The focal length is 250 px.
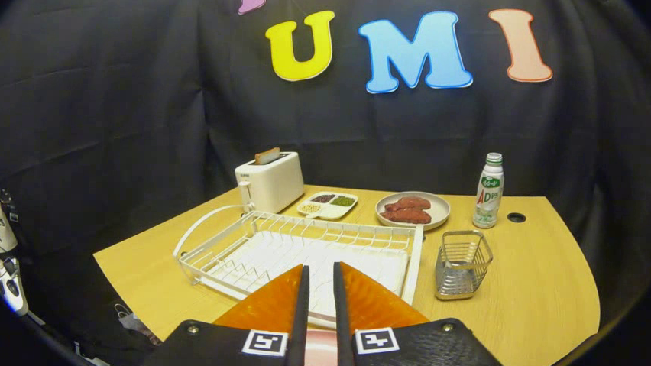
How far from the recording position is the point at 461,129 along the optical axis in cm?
70.2

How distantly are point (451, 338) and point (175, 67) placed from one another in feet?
4.379

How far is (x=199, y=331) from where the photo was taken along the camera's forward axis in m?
0.065

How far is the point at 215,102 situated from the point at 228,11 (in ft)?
1.843

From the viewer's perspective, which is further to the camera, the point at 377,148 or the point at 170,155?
the point at 170,155

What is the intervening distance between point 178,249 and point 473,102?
3.000ft

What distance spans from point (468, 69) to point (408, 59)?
205 mm

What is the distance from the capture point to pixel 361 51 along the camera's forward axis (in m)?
0.759

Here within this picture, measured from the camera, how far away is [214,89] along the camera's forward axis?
1.055m

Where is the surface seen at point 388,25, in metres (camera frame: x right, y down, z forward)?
(0.223, -0.620, 0.684)

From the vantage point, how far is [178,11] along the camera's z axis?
0.809 metres

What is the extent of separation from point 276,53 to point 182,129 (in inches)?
23.72

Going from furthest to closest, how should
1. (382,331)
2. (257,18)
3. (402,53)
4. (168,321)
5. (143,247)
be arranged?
(257,18) > (402,53) > (143,247) > (168,321) > (382,331)

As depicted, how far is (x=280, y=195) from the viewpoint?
743 millimetres

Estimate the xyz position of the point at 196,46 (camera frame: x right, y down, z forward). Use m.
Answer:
(-0.663, -0.791, 0.972)

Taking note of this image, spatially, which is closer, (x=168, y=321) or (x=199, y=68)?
(x=168, y=321)

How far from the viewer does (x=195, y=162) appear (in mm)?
1129

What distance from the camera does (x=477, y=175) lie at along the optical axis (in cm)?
71.8

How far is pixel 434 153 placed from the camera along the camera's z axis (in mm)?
767

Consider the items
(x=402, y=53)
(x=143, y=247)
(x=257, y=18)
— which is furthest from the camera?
(x=257, y=18)

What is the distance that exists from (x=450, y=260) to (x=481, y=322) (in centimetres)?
16.9

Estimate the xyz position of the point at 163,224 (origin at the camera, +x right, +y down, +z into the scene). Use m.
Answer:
(-0.542, 0.169, 0.709)

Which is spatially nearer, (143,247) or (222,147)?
(143,247)
